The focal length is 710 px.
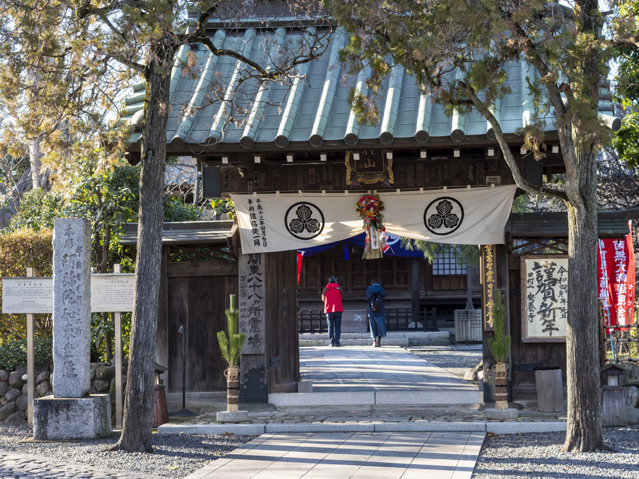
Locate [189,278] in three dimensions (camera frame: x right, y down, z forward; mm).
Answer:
(-2040, 621, 11188)

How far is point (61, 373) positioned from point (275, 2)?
18.2 feet

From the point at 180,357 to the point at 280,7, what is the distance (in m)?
6.21

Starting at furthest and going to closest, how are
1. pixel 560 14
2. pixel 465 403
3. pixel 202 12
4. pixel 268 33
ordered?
1. pixel 268 33
2. pixel 465 403
3. pixel 202 12
4. pixel 560 14

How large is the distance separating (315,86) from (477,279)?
13.7 metres

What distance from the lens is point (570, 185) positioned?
24.7 feet

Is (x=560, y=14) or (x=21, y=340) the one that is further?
(x=21, y=340)

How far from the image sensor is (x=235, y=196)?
35.6 feet

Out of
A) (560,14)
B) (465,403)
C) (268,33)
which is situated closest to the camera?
(560,14)

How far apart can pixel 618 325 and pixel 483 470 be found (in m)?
5.75

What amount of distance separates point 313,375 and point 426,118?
590 cm

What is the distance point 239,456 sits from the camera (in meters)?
7.87

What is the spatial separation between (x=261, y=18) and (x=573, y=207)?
716cm

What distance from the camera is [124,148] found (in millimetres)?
9611

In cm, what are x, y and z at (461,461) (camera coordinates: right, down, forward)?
(148, 232, 735)

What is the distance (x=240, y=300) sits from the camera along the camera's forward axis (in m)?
10.7

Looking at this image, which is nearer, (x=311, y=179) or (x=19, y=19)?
(x=19, y=19)

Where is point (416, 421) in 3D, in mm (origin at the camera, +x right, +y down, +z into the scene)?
(1290, 2421, 9378)

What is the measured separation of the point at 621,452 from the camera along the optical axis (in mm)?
7440

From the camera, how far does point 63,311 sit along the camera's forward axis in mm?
9228

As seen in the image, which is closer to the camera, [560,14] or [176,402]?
[560,14]

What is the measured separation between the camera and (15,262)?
11.9 metres

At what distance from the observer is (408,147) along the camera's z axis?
9629 millimetres
